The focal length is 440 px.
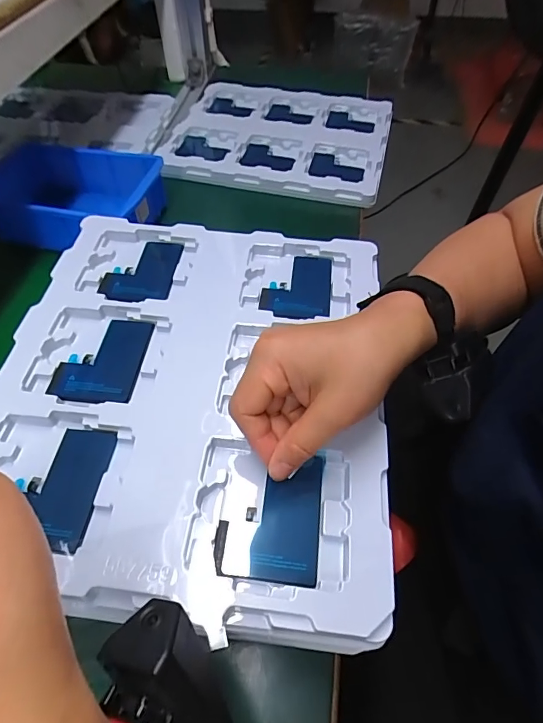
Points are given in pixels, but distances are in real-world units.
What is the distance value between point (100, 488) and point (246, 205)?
0.473 metres

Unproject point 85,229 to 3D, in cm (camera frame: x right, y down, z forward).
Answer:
(-17.4, -12.4, 40.7)

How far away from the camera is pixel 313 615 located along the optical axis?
8.90 inches

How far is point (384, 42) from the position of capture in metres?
2.197

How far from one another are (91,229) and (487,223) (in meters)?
0.351

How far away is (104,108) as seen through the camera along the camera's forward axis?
0.738 metres

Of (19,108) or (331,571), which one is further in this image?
(19,108)

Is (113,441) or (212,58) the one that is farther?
(212,58)

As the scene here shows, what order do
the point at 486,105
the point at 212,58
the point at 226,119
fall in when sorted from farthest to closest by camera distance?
the point at 486,105
the point at 212,58
the point at 226,119

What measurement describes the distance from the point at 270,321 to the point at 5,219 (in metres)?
0.352

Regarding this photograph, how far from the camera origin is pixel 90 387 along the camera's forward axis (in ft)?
1.025

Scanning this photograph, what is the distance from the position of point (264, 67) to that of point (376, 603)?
2888mm

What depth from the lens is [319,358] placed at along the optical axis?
244mm

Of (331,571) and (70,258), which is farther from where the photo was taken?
(70,258)

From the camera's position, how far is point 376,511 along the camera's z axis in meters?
0.262

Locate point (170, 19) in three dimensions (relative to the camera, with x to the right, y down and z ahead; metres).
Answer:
(-0.169, -0.571, 0.733)

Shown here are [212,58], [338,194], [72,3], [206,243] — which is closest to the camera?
[206,243]

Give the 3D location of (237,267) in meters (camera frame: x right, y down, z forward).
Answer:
(-0.030, -0.083, 0.387)

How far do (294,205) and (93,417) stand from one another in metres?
0.435

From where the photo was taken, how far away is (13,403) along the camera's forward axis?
0.296 meters

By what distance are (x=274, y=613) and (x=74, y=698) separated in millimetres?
138

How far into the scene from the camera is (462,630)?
0.373m

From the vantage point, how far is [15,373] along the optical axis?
313mm
